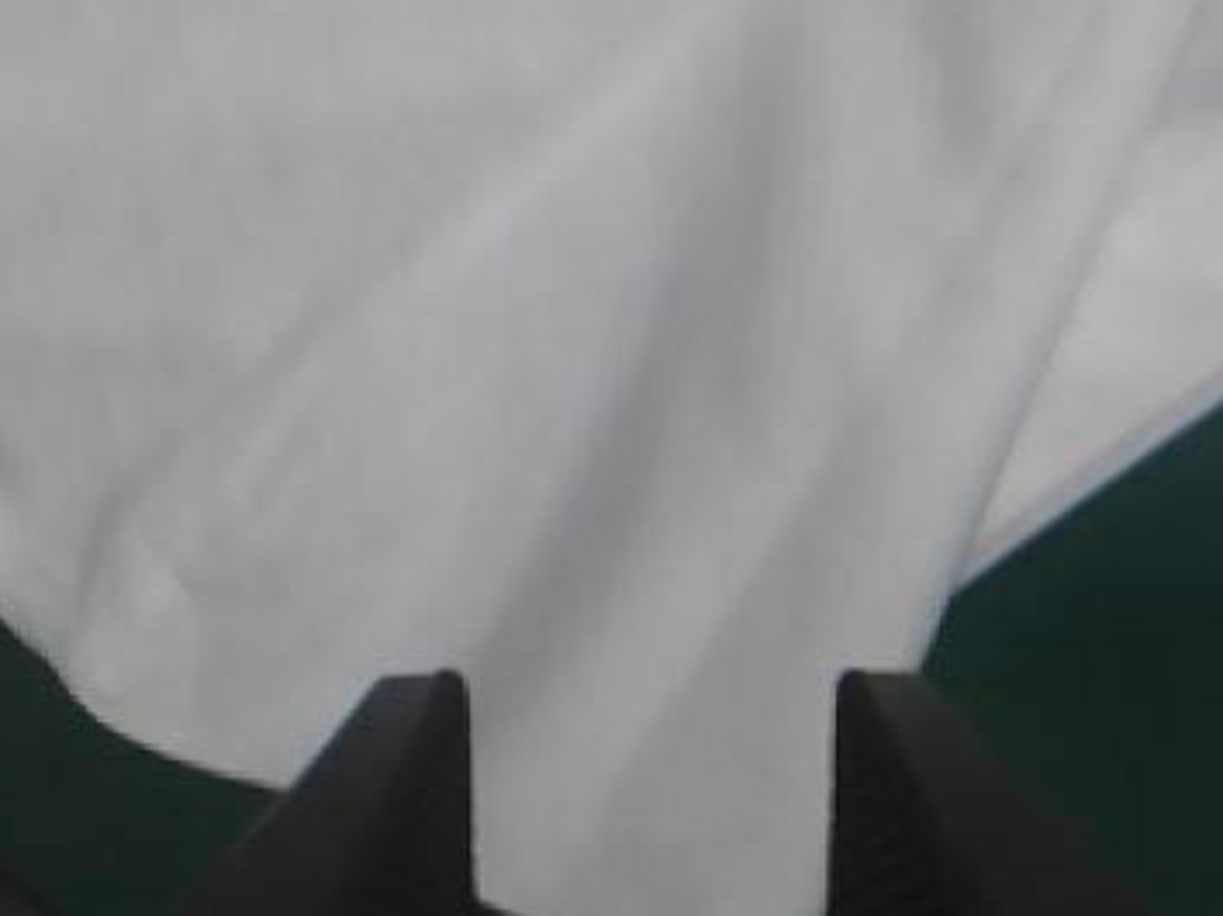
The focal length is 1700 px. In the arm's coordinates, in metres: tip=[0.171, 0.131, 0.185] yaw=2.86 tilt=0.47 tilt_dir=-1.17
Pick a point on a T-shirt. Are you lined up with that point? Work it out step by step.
T-shirt: at (485, 122)
Going straight down, the gripper lands at: (870, 602)
Gap right in the picture ≈ -0.056 m
Gap up in the picture ≈ 0.064 m
Picture right, in the arm's axes = (cos(yaw), sin(yaw)) = (cos(2.86), sin(2.86)) = (-0.961, 0.278)
Picture up, in the arm's axes = (-sin(yaw), cos(yaw)) = (-0.278, -0.961)
Move = gap right × picture right + gap up × picture up = -0.056 × (-0.961, 0.278) + 0.064 × (-0.278, -0.961) = (0.036, -0.077) m
Goal = tip + move = (0.171, 0.131) + (0.036, -0.077) = (0.207, 0.054) m
Length of the move = √(0.036² + (-0.077)²) = 0.085 m
Lined up (within 0.02 m)? 0.085 ≥ 0.02, so no
